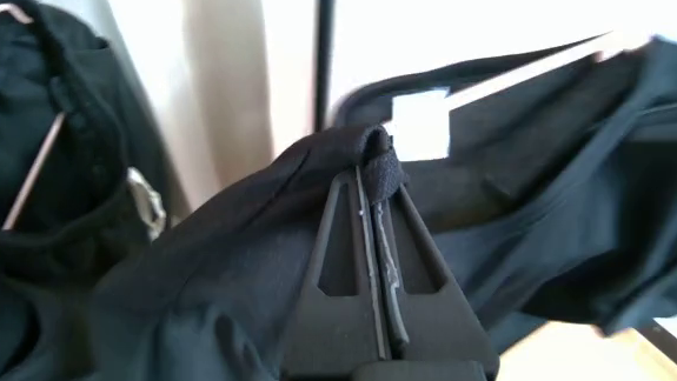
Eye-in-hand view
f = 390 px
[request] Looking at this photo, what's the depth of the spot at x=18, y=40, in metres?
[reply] 0.361m.
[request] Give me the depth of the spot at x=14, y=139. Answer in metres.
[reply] Close to 0.343m.
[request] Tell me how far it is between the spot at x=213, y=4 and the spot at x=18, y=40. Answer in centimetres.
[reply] ~27.1cm
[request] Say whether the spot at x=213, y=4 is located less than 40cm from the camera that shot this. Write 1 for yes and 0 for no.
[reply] 0
